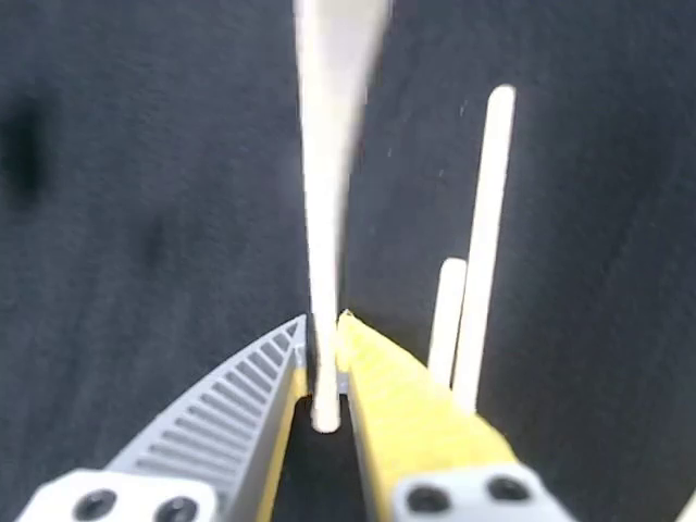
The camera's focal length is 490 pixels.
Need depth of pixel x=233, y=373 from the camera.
Approximately 10.8 cm.
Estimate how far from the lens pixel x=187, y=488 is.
Approximately 7.3 cm.
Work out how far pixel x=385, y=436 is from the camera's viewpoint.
Approximately 8.9 cm.
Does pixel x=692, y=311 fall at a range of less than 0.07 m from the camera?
Nope.
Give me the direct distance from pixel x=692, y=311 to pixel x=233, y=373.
Approximately 12.5 cm.
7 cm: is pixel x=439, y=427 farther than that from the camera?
Yep.
